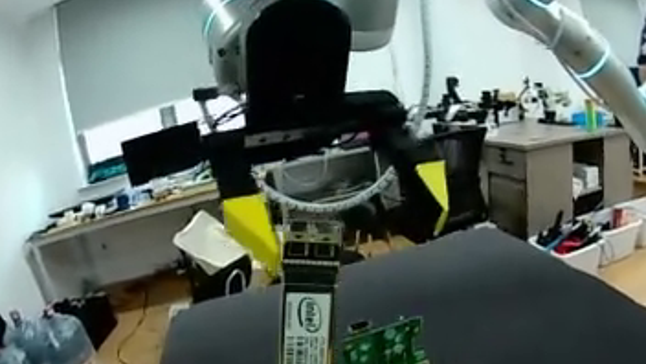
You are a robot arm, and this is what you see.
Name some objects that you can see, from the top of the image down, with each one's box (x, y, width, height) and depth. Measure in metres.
black computer monitor: [121, 121, 81, 65], 2.732 m
gray cabinet: [483, 121, 150, 116], 1.740 m
black office chair: [433, 127, 57, 108], 1.942 m
white plastic bin: [587, 206, 57, 59], 1.673 m
white plastic bin: [530, 241, 72, 35], 1.632 m

